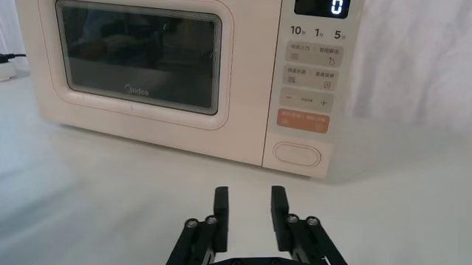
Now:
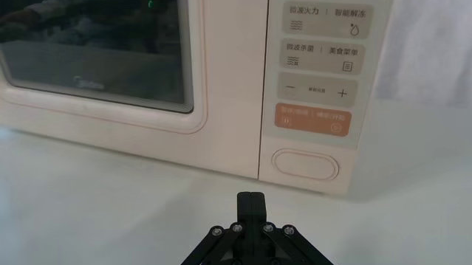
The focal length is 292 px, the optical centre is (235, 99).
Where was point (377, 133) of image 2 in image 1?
[351, 141]
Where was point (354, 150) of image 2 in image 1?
[331, 144]
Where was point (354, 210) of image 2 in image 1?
[331, 191]
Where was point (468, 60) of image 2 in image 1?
[425, 89]
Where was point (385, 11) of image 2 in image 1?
[350, 50]
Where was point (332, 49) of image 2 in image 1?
[317, 73]
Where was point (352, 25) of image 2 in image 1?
[330, 58]
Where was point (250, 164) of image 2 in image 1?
[256, 154]
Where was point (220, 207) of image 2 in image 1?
[234, 185]
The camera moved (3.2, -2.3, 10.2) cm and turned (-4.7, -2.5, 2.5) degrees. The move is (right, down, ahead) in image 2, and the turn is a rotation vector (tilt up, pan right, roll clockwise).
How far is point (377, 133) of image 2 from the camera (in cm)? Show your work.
Same point in image 1: (351, 141)
Lens distortion: small
Without the rotation = (351, 141) rotated by (4.7, 2.5, -2.5) degrees = (366, 112)
Shift in y = 112 - 133 = -21 px
Pixels from centre = 112 - 99 = 13 px
Depth = (focal length * move down - pixels from centre * move ahead) / shift = (292 * (-2.3) - 13 * 10.2) / (-21) = (-671.6 - 132.6) / (-21) = -804.2 / (-21) = 38.3 cm
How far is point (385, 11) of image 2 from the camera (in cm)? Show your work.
Same point in image 1: (350, 50)
Lens distortion: small
Without the rotation = (350, 50) rotated by (4.7, 2.5, -2.5) degrees = (364, 18)
Shift in x = 364 - 385 = -21 px
Pixels from centre = 364 - 235 = 129 px
Depth = (focal length * move right - pixels from centre * move ahead) / shift = (292 * 3.2 - 129 * 10.2) / (-21) = (934.4 - 1315.8) / (-21) = -381.4 / (-21) = 18.2 cm
